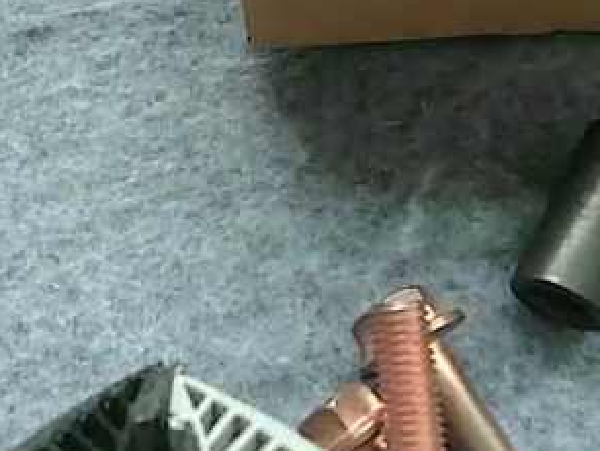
nearer the camera, the point at (x=240, y=310) or the point at (x=70, y=17) = point at (x=240, y=310)
nearer the camera, the point at (x=398, y=351) or the point at (x=506, y=187) = point at (x=398, y=351)
distance camera to the point at (x=31, y=363) (cm) = 17.2
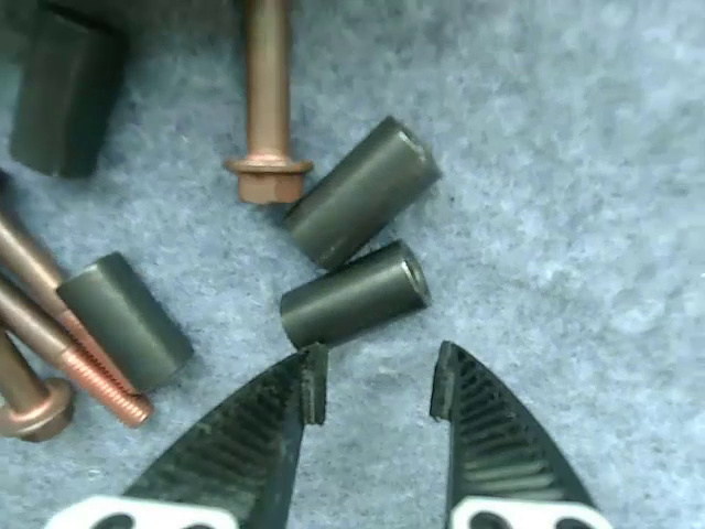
distance camera to the point at (x=138, y=137) (cm) = 12.3
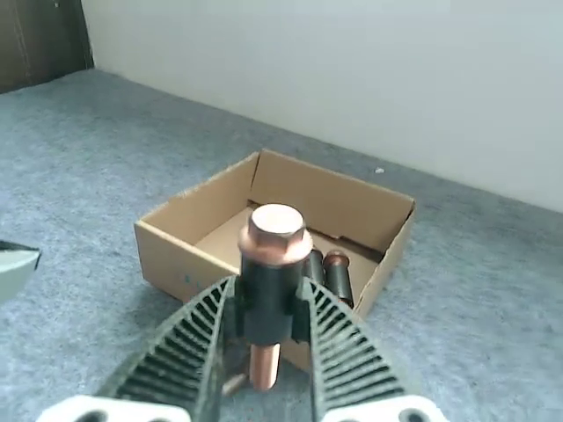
distance camera to the point at (x=322, y=214) (cm) = 35.1
